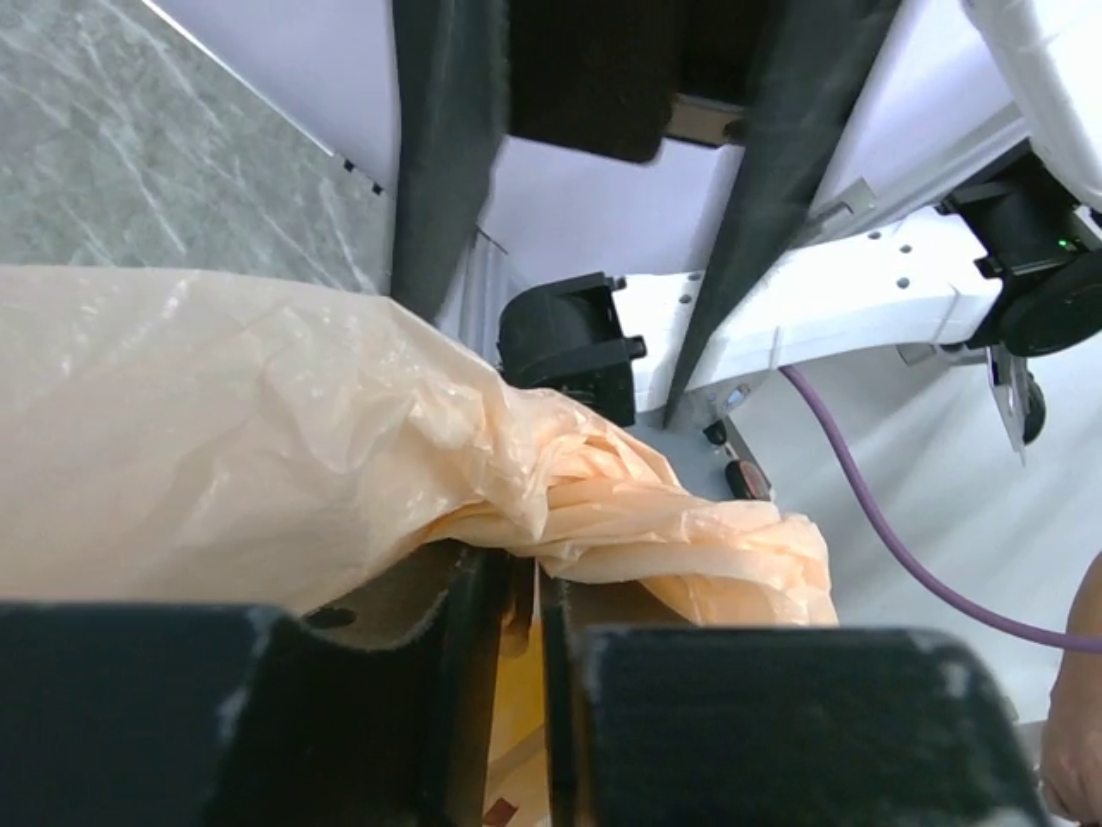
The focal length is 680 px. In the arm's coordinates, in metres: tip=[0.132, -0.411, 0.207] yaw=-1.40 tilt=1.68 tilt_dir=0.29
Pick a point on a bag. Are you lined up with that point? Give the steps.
Bag: at (259, 447)
Where the gripper would land if it went straight down: (521, 497)
Offset right in the image: about -0.055 m
Offset up in the image: about -0.025 m (measured in the arm's xy plane; from this camera angle, the point appears above the landing spot)
Image right, in the arm's axes = (cos(yaw), sin(yaw)) = (cos(-1.40), sin(-1.40)) = (0.170, -0.985)
Image up, in the arm's axes = (-sin(yaw), cos(yaw)) = (0.985, 0.170)
Move = offset right * image right + offset up * image up = -0.055 * (0.170, -0.985) + (-0.025) * (0.985, 0.170) = (-0.034, 0.050) m
Target = tip + move = (0.132, -0.411) + (-0.034, 0.050) = (0.098, -0.361) m
Length of the move = sqrt((-0.034)^2 + 0.050^2) = 0.060 m
Lined up (within 0.02 m)? 0.060 >= 0.02, so no
